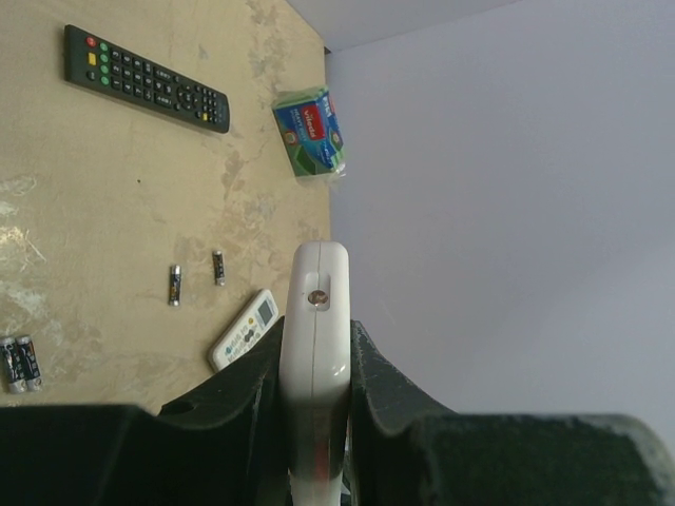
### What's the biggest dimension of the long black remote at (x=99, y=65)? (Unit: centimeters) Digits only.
18.0

